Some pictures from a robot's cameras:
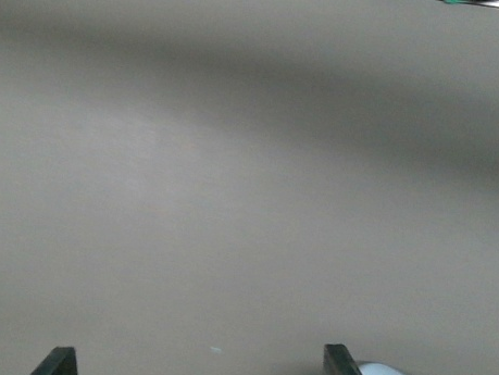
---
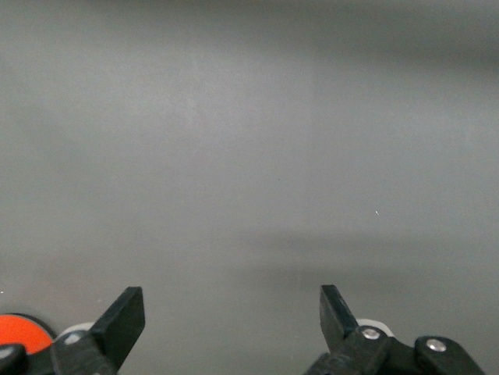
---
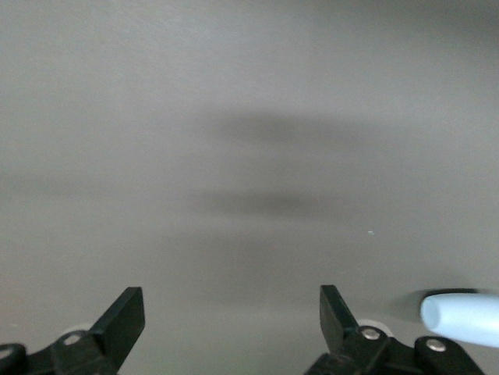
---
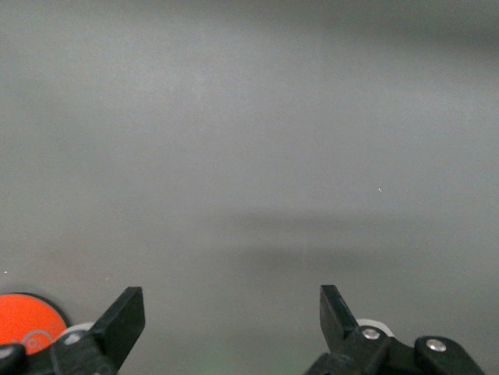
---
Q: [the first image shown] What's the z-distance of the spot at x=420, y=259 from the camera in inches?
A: That's 20.0 in.
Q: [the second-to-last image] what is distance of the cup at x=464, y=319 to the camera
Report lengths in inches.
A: Roughly 17.8 in.
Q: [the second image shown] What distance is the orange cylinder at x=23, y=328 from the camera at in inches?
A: Looks like 21.8 in.
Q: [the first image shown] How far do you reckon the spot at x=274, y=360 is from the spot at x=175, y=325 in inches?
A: Roughly 5.1 in in a straight line.
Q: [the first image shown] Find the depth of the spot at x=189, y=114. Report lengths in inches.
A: Estimated at 21.2 in.
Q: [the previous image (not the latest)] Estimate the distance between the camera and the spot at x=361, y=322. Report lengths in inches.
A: Roughly 20.1 in from the viewpoint.
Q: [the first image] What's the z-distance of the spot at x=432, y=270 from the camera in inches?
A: Estimated at 19.9 in.
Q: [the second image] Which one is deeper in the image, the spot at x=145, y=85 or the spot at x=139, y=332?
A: Probably the spot at x=145, y=85.
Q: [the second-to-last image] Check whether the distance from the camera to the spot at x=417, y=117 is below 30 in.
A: Yes
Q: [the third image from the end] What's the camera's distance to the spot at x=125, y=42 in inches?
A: 20.6 in, roughly.
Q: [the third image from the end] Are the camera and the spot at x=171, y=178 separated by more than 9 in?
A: Yes
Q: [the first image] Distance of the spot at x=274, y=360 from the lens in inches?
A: I'd estimate 19.9 in.
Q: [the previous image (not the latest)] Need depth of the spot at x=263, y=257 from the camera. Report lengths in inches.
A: Roughly 17.4 in.
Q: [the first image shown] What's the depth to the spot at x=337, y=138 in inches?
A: 20.7 in, roughly.
